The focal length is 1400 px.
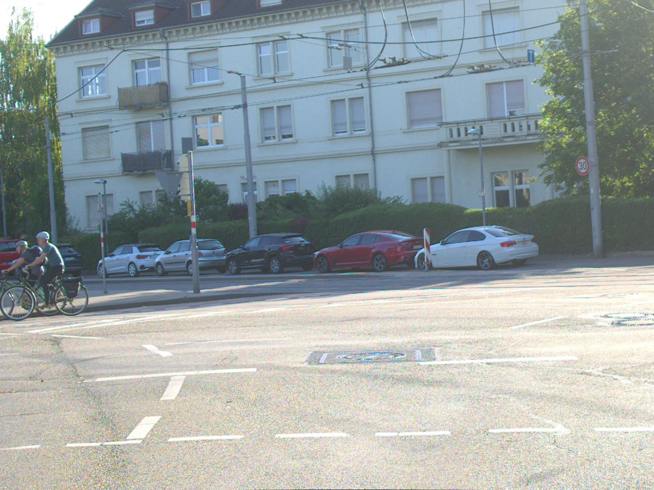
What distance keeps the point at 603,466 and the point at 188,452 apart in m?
2.63

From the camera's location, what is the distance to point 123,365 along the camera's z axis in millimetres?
14564

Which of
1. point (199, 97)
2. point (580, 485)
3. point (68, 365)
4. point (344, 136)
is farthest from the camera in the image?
point (199, 97)

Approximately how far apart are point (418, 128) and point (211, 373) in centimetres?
5810

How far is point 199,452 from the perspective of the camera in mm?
9000

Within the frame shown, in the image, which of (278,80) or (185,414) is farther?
(278,80)

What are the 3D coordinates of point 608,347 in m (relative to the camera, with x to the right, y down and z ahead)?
(2.93, 1.07, 14.57)

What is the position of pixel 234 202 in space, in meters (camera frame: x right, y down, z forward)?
(-4.17, -1.91, 63.51)

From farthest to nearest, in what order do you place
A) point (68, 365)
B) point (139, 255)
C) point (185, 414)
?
point (139, 255)
point (68, 365)
point (185, 414)

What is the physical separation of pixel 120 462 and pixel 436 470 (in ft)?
6.68

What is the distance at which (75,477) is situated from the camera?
8.39 meters

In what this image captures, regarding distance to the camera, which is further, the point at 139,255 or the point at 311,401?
the point at 139,255

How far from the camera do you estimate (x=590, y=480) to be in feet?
25.8

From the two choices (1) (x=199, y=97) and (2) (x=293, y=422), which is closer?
(2) (x=293, y=422)

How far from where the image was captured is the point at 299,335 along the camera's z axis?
17.2 m

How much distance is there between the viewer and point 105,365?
14.7m

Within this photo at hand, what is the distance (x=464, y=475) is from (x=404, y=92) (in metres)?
63.7

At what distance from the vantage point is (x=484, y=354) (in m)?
14.2

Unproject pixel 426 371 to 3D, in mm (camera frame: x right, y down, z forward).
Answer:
(908, 1152, 12811)

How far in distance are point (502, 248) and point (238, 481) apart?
121 feet

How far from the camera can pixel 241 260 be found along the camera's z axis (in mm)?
55181

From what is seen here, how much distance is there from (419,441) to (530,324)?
826 cm

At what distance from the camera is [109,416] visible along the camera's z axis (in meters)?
10.9
